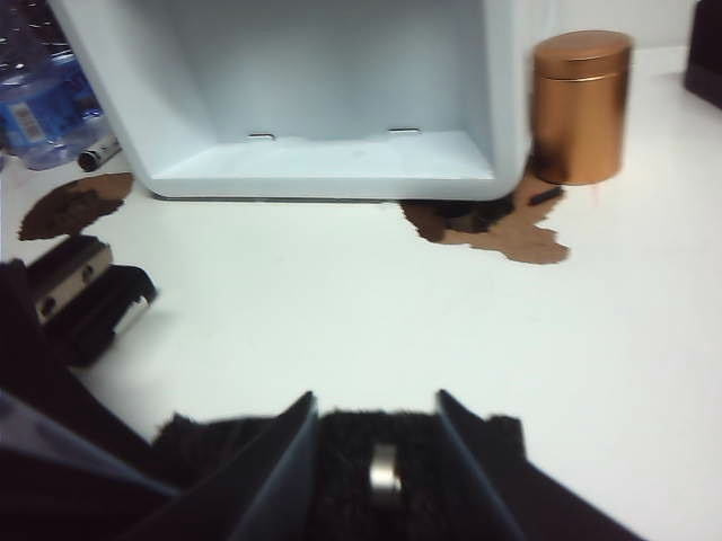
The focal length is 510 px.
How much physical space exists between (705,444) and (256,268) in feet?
0.66

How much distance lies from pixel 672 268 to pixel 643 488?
0.332 ft

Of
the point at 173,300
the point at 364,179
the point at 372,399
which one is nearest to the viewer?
the point at 372,399

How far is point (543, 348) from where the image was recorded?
190 mm

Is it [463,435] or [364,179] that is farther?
[364,179]

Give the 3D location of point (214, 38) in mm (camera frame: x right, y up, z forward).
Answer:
(-90, 136, 304)

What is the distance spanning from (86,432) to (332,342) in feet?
0.36

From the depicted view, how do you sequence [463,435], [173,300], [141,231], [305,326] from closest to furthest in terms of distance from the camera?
[463,435], [305,326], [173,300], [141,231]

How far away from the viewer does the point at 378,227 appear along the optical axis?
274 millimetres

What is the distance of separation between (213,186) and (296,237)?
0.08 metres

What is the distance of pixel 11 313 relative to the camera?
128 millimetres

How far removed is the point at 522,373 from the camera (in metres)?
0.18

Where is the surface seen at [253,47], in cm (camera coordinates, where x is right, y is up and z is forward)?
(-6.7, 12.9, 30.1)

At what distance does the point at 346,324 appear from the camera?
0.22 metres

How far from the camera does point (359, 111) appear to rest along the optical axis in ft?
1.01

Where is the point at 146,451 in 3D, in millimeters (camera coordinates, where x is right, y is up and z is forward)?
(-51, -42, 119)

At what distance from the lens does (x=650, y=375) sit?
0.17 meters

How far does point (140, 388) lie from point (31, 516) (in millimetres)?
106

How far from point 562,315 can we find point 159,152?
0.27 m

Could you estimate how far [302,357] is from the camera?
209 mm

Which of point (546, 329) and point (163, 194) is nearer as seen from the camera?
point (546, 329)

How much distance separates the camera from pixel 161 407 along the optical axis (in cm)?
20.2

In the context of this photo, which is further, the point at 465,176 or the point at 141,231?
the point at 141,231
